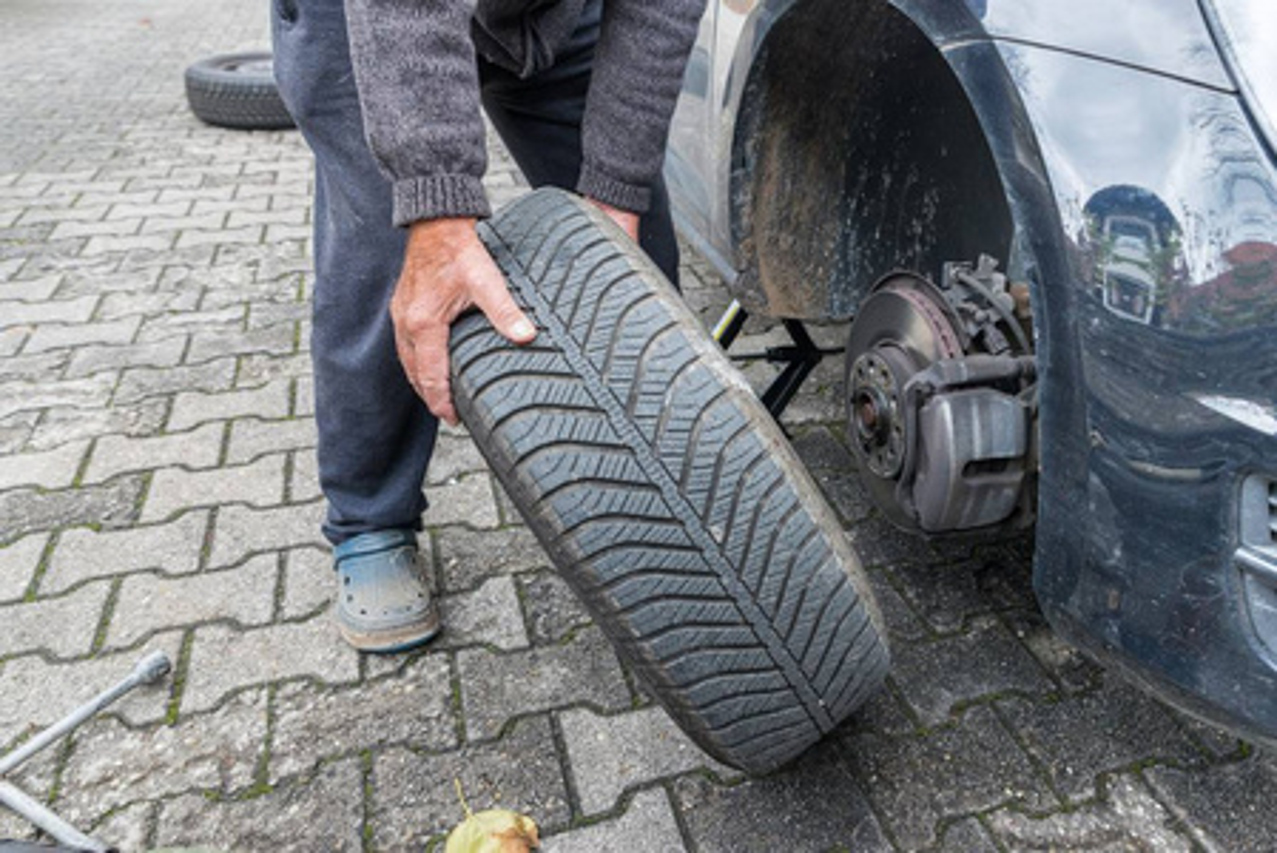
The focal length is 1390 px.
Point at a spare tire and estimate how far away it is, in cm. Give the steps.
Pixel: (664, 493)
Endpoints: (499, 220), (817, 737)
Size in pixels = √((817 - 499)² + (737 - 220)²) = 607 px
True size ≈ 55.3 cm
Depth = focal length × true size / size in pixels = 1390 × 55.3 / 607 = 126.6 cm
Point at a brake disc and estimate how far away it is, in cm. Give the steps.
Pixel: (885, 373)
Endpoints: (874, 501), (908, 274)
Size in pixels = √((908 - 874)² + (501 - 274)²) = 230 px
True size ≈ 26.2 cm
Depth = focal length × true size / size in pixels = 1390 × 26.2 / 230 = 158.3 cm
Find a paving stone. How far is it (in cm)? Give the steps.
Pixel: (163, 757)
Endpoints: (63, 786), (265, 732)
Size in pixels = √((265 - 63)² + (786 - 732)²) = 209 px
True size ≈ 22.7 cm
Depth = focal length × true size / size in pixels = 1390 × 22.7 / 209 = 151.0 cm
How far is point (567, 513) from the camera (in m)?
1.241
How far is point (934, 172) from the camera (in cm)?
180.6
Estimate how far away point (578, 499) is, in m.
1.240
